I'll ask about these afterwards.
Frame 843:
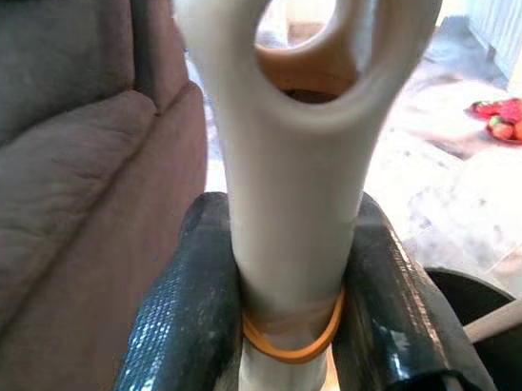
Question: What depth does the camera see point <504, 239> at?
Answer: I'd estimate 1051 millimeters.

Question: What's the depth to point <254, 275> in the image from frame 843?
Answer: 63 millimeters or so.

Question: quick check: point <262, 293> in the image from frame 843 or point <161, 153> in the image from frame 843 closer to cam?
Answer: That's point <262, 293> in the image from frame 843.

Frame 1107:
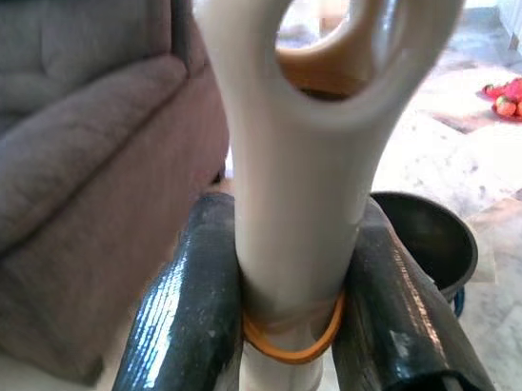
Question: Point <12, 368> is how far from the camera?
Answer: 919 millimeters from the camera.

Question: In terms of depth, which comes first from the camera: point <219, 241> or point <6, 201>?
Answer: Point <219, 241> sits closer.

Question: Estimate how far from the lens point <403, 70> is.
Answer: 59 millimeters from the camera.

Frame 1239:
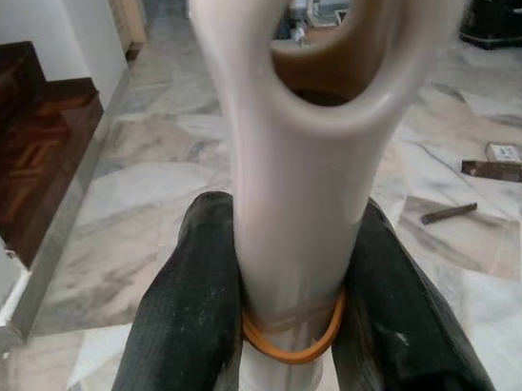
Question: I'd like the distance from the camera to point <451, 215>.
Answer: Its depth is about 1123 millimeters.

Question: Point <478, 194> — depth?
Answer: 1184 millimeters, roughly.

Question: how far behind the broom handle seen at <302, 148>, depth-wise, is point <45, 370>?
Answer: Point <45, 370> is 790 millimeters farther back.

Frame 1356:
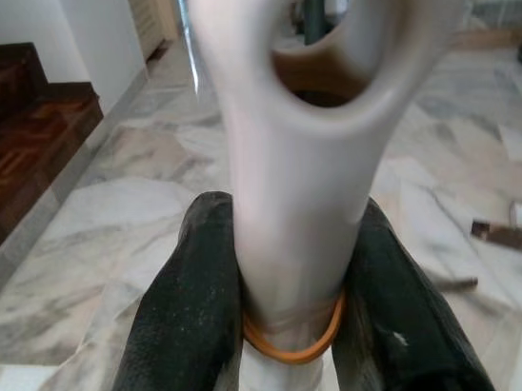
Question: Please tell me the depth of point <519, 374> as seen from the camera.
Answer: It's roughly 796 millimeters from the lens.

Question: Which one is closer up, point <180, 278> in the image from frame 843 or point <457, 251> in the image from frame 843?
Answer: It looks like point <180, 278> in the image from frame 843 is nearer.

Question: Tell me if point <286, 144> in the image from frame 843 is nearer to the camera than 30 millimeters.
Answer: No.

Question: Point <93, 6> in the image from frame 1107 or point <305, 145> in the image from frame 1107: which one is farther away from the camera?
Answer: Point <93, 6> in the image from frame 1107 sits farther back.

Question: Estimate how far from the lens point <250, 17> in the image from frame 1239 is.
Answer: 52 millimeters or so.

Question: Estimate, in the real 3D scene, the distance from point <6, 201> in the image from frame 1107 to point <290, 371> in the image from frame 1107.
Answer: ~583 millimeters

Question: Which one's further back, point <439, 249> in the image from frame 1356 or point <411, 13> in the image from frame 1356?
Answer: Probably point <439, 249> in the image from frame 1356.

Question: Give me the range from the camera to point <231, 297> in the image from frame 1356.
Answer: 64 millimeters.

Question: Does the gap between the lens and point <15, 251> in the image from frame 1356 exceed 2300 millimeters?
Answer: No.

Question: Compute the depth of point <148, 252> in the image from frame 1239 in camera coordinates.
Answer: 1093 millimeters.

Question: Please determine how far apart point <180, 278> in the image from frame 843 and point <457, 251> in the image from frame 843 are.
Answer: It comes to 1112 millimeters.

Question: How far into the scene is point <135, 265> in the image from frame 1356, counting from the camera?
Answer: Around 1058 millimeters.

